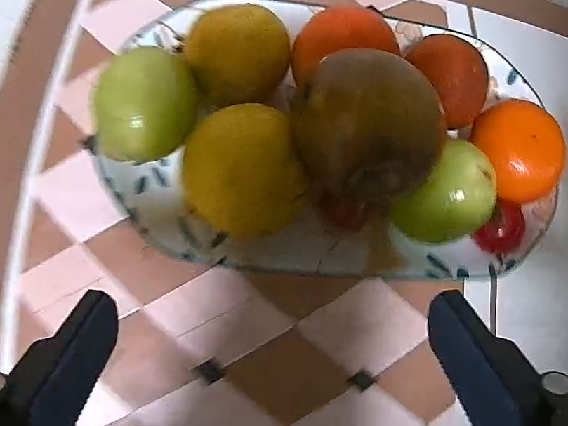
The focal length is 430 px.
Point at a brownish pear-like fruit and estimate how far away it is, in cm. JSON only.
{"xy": [366, 116], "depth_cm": 15.1}
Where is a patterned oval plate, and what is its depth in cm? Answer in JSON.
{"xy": [148, 189], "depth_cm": 21.7}
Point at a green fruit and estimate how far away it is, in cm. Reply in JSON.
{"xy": [144, 100], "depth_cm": 18.0}
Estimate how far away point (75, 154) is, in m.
0.235
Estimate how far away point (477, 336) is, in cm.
8.4
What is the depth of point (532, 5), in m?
0.305
